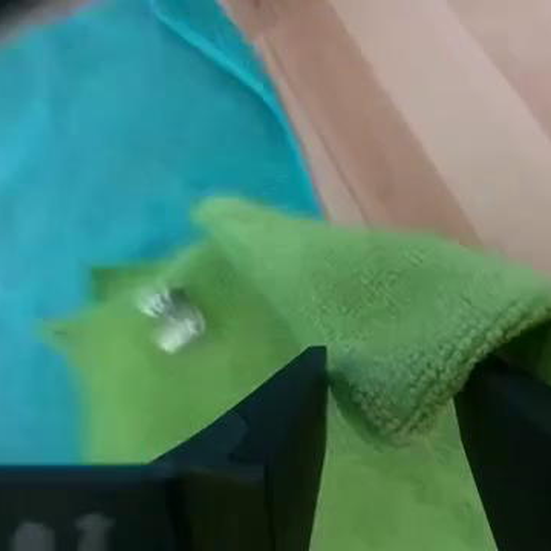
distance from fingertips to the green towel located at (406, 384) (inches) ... 0.7
